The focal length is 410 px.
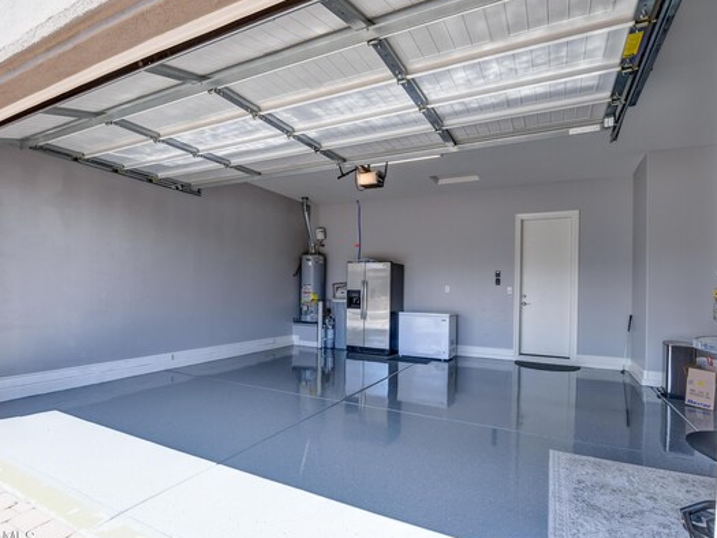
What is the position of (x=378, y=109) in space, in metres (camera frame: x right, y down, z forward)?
(0.16, -1.28, 3.32)

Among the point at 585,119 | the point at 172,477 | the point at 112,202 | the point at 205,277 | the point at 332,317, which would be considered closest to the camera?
the point at 172,477

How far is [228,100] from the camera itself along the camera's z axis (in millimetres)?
3074

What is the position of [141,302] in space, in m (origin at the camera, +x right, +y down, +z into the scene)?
(-2.85, 0.44, 5.21)

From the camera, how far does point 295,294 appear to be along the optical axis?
8229mm

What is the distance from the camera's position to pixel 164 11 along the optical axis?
152 centimetres

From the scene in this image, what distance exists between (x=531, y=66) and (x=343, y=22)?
129 cm

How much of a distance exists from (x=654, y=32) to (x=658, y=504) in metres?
2.62

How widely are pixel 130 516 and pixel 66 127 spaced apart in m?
3.24

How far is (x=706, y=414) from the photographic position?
4.16 metres

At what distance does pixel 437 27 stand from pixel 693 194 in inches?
178

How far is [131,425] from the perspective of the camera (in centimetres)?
334

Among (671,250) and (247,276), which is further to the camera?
(247,276)

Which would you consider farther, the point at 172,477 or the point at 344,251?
the point at 344,251

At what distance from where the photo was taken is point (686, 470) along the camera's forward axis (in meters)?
2.83

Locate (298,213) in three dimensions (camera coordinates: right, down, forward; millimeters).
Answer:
(-1241, -1126, 8316)

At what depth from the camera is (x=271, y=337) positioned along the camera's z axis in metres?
7.48

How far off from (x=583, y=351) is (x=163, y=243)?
6.49 m

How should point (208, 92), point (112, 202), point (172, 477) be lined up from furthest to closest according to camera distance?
1. point (112, 202)
2. point (208, 92)
3. point (172, 477)

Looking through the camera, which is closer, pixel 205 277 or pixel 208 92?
pixel 208 92

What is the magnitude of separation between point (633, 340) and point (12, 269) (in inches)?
306

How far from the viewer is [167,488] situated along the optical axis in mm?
2341

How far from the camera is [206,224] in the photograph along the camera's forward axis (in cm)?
621
